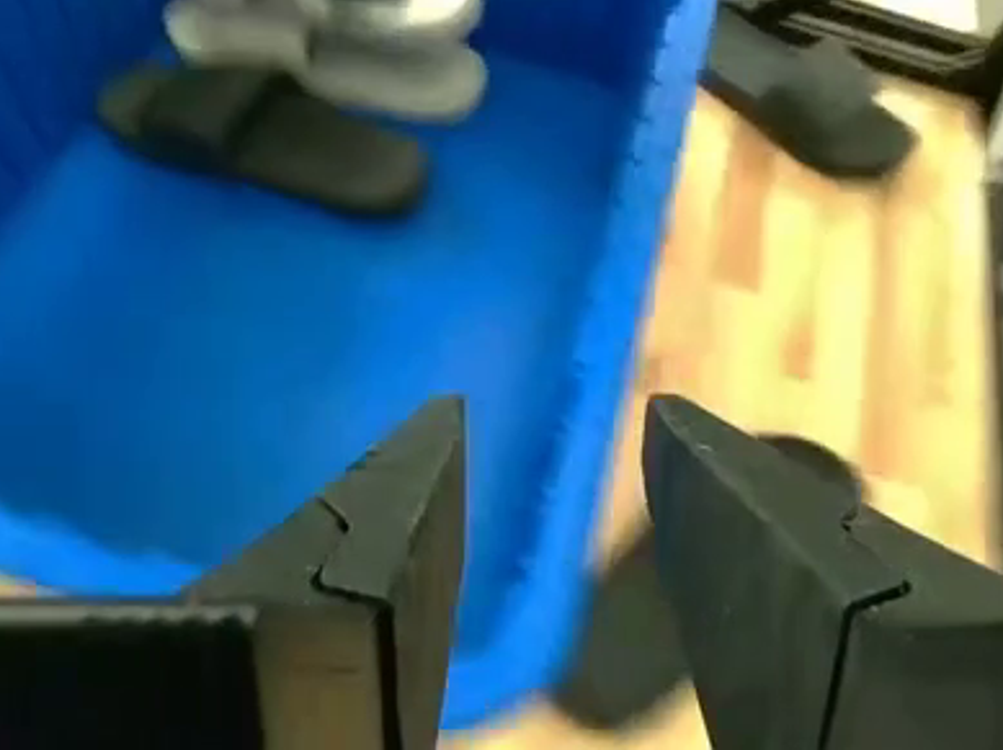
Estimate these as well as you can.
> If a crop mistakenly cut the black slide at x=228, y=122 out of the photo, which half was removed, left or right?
Left
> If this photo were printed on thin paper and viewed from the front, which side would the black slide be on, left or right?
Left
